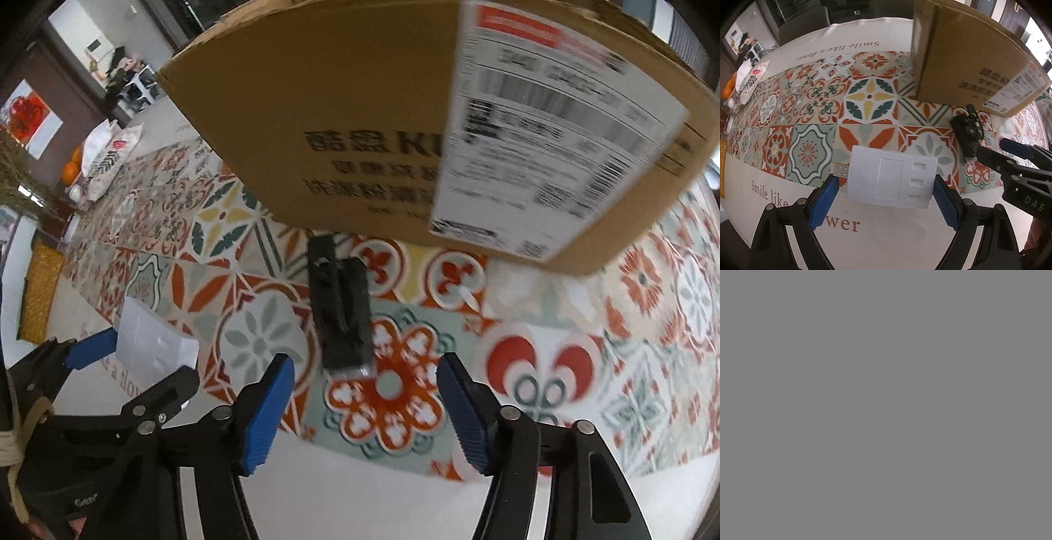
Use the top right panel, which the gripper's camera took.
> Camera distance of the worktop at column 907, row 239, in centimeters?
The depth is 13.1 cm.
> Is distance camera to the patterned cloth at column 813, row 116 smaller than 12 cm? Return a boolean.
false
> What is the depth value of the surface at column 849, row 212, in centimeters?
It's about 14.6 cm away.
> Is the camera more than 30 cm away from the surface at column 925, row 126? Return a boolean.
false
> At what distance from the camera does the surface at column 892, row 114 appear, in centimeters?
Its depth is about 18.5 cm.
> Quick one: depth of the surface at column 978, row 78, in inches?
4.4 in or so.
